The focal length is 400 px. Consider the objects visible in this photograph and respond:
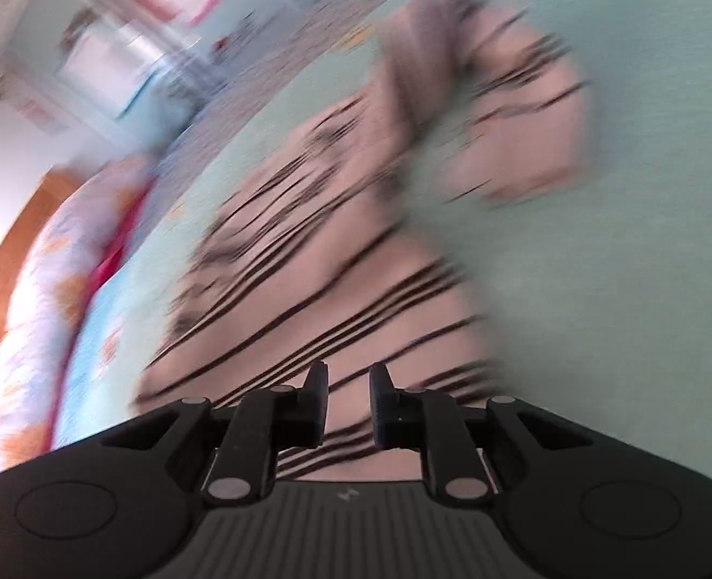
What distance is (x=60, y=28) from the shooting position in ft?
5.341

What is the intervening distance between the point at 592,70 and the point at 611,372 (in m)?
0.222

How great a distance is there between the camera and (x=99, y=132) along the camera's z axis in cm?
212.5

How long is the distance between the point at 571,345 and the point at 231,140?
0.848 metres

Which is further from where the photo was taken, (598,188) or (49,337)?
(49,337)

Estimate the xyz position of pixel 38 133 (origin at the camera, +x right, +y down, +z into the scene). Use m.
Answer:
(-1.897, -0.921, 1.703)

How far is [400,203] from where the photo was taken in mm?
306

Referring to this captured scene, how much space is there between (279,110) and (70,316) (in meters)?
0.909

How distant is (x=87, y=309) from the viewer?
1082 mm

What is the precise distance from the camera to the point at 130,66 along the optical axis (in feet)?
6.504

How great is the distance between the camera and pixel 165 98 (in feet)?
7.261

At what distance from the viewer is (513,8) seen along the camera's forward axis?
333 mm

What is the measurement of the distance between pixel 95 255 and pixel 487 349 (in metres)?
1.389

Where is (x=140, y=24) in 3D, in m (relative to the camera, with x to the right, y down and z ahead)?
(-1.306, -1.609, 1.789)

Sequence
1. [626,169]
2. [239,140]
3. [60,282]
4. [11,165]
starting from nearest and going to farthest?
[626,169] → [239,140] → [60,282] → [11,165]

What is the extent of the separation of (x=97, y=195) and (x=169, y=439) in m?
1.616

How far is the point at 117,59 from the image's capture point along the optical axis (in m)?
1.919

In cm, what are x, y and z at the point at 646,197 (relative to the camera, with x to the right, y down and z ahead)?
(15.5, -4.7, 16.9)

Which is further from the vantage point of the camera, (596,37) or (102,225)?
(102,225)

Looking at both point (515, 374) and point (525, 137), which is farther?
point (525, 137)

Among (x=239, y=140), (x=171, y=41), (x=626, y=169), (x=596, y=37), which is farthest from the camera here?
(x=171, y=41)

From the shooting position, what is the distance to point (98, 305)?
3.466ft

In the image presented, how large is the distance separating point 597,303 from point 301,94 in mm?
619
